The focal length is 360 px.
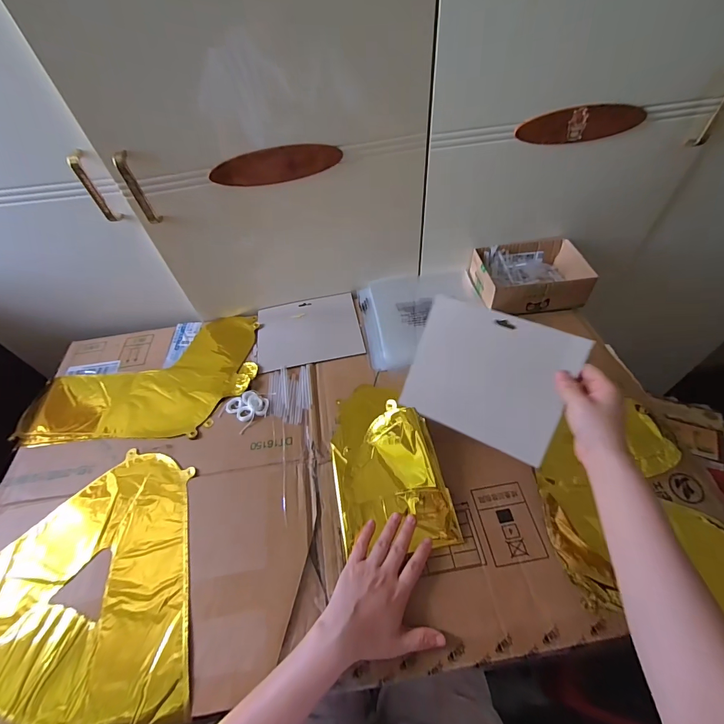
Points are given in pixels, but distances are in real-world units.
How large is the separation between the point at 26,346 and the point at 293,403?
0.769 m

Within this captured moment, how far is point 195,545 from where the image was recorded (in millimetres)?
477

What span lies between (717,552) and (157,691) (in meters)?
0.659

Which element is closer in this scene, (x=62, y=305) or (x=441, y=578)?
(x=441, y=578)

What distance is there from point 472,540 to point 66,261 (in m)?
1.073

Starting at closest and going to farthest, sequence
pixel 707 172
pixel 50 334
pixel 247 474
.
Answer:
pixel 247 474, pixel 50 334, pixel 707 172

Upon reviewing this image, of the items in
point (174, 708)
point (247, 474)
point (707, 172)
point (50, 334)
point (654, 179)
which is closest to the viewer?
point (174, 708)

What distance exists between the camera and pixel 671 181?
2.061 ft

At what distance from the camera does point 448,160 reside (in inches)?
24.51

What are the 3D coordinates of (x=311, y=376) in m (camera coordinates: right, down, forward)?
(-0.088, 0.024, 0.619)

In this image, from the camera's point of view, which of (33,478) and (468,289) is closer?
(33,478)

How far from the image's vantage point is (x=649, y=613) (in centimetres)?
33.0

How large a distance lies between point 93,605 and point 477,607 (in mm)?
464

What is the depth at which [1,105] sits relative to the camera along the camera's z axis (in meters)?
0.976

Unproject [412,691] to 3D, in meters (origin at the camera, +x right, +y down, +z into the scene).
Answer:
(0.068, 0.444, 0.498)

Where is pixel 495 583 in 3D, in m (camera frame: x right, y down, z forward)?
(0.158, 0.261, 0.433)

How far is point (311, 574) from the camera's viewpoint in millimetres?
453

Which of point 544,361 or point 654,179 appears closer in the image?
point 544,361

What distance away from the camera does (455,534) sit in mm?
460

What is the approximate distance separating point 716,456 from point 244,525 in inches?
41.47

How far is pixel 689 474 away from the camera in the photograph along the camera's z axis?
1.598 ft

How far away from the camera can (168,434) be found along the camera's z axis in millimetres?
574

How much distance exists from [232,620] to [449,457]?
338 millimetres
